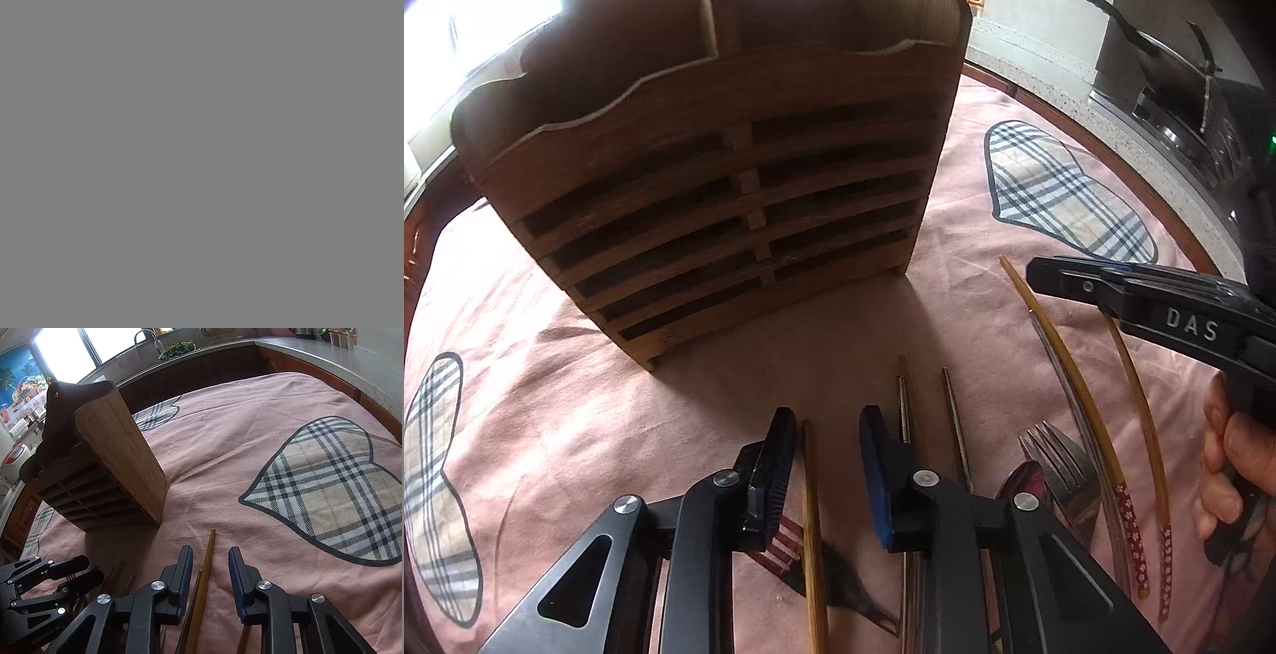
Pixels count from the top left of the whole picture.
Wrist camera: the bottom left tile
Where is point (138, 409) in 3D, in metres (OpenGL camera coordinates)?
(-0.468, 0.617, -1.212)

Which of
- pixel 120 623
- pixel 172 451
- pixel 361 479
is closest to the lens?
pixel 120 623

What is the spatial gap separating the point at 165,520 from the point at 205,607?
0.329 ft

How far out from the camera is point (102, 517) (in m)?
0.187

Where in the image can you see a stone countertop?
(337, 358)

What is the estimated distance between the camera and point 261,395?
1.002ft

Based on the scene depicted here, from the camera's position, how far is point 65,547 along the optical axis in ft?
0.714

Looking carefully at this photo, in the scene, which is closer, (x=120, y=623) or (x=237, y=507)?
(x=120, y=623)

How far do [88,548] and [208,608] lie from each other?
0.177 meters

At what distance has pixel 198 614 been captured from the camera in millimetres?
116

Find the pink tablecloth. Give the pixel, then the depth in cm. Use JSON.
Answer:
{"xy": [264, 449], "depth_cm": 20.5}

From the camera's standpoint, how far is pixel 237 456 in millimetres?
213

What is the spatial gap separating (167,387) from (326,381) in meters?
1.032

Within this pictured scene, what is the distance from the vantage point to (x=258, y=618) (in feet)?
0.205

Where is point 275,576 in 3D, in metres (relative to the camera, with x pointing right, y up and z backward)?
(0.056, -0.063, -0.116)

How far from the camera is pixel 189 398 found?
0.401 meters

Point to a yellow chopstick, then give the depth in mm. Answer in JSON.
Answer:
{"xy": [205, 576], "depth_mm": 134}

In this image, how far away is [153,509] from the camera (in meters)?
0.182

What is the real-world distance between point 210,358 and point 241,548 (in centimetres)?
118.2

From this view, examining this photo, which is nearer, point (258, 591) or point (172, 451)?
point (258, 591)
